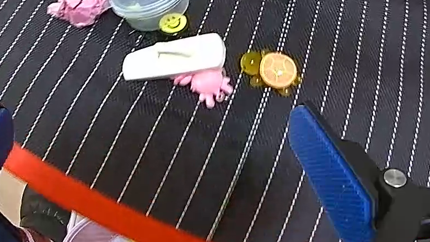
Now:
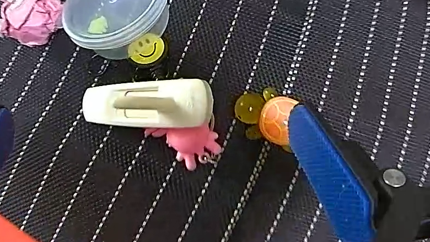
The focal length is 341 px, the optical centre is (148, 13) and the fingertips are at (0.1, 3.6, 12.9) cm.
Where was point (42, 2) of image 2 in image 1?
out of view
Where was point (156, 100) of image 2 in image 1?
[182, 57]
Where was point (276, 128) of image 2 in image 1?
[273, 73]
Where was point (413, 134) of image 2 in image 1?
[382, 87]
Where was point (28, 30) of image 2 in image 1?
[80, 11]
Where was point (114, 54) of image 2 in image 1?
[149, 26]
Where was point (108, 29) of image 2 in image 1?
[145, 5]
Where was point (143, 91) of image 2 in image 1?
[171, 52]
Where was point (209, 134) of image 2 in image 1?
[223, 79]
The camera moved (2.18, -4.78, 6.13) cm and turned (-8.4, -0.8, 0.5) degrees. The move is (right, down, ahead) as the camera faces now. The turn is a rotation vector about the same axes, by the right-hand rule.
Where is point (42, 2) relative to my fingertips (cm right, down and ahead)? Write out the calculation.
Match in image 1: out of view, so can't triangulate
Depth ~ 18.8 cm
Right of the camera ~ -6.0 cm
Down from the camera ~ -0.6 cm
From the fingertips = (right, down, depth) - fingertips = (-6.0, -0.6, 18.8) - (0.1, 3.6, 12.9) = (-6.1, -4.2, 5.9) cm
Is that point where the fingertips would close? no
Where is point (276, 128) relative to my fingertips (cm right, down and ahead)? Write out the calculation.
Match in image 1: (273, 73)
Lens distortion: significant, but it mostly cancels in the depth
With the camera's turn undone = (273, 73) rotated by (8.4, 0.8, -0.5) degrees = (277, 21)
Disparity in y = 21 - 128 = -107 px
Pixels from centre = 21 - 13 = 8 px
Depth = (focal length * move down - pixels from centre * move ahead) / disparity = (341 * (-4.78) - 8 * 6.13) / (-107) = (-1629.98 - 49.04) / (-107) = -1679.02 / (-107) = 15.7 cm
Right of the camera ~ 6.5 cm
Down from the camera ~ 5.8 cm
From the fingertips = (right, down, depth) - fingertips = (6.5, 5.8, 15.7) - (0.1, 3.6, 12.9) = (6.4, 2.2, 2.8) cm
Is that point where the fingertips would close? no
